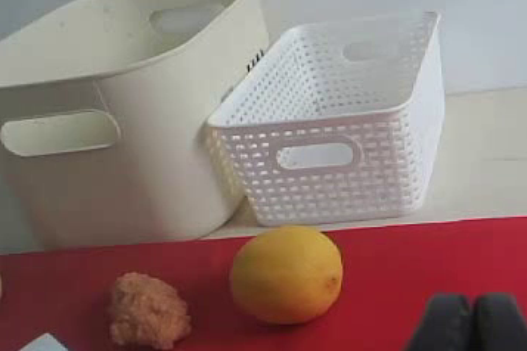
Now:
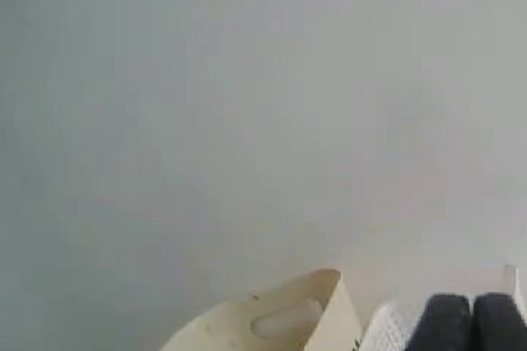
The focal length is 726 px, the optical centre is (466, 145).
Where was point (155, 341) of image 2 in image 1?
[43, 12]
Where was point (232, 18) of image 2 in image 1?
out of view
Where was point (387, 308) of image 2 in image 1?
[298, 31]
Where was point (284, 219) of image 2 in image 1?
out of view
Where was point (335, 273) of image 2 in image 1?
out of view
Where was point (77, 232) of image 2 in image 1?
out of view
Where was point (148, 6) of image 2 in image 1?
out of view
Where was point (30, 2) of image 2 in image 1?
out of view
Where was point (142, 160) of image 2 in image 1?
out of view
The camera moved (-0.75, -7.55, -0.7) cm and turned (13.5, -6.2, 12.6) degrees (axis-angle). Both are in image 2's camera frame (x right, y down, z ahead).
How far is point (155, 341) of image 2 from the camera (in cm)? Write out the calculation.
Same point in image 1: (43, 12)
Lens distortion: too large to triangulate
Estimated depth ~ 75.1 cm
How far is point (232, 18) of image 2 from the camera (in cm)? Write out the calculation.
Same point in image 1: out of view, so can't triangulate
Estimated depth ~ 64.1 cm
